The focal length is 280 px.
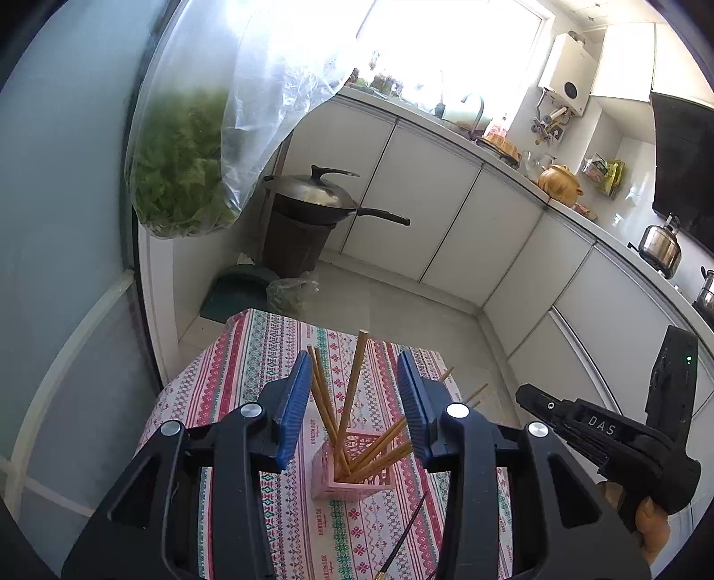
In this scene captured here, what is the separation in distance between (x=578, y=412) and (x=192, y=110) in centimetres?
28.8

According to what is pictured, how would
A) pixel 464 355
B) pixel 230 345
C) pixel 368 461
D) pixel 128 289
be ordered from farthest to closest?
1. pixel 464 355
2. pixel 230 345
3. pixel 368 461
4. pixel 128 289

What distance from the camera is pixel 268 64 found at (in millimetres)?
114

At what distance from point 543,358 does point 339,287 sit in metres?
0.90

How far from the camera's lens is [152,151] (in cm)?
11.3

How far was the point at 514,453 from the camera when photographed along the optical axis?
6.3cm

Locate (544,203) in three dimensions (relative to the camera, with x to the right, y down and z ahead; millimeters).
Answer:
(883, -418, 1032)

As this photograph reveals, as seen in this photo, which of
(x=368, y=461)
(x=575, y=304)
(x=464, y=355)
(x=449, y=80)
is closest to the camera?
(x=368, y=461)

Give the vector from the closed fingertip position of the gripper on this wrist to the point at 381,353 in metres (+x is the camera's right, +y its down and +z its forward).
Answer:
(0.050, 0.092, 0.428)

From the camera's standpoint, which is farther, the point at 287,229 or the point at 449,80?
the point at 449,80

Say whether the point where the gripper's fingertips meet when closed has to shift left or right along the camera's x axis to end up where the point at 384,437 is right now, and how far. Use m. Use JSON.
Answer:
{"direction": "right", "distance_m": 0.034}

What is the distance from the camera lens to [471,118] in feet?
3.89

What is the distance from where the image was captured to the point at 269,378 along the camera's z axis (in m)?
0.42

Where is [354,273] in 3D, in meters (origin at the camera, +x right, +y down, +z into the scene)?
(-0.010, -0.088, 1.311)

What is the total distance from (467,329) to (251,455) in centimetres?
138.0

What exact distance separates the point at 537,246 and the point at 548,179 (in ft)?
1.09

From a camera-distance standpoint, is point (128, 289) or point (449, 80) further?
point (449, 80)

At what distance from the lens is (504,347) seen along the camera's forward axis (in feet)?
3.65

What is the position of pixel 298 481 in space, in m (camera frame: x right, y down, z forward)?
(-0.078, 0.254, 0.300)

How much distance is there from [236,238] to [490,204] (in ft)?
3.45

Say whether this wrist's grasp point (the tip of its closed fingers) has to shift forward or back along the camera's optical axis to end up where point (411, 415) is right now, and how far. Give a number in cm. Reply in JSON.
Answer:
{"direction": "back", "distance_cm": 4.2}

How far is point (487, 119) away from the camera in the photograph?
4.039 feet

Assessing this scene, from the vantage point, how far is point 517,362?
100.4cm

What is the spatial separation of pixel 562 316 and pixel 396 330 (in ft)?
2.23

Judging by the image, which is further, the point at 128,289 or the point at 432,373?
the point at 432,373

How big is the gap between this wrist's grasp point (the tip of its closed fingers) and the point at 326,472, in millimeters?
207

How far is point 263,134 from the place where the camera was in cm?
13.6
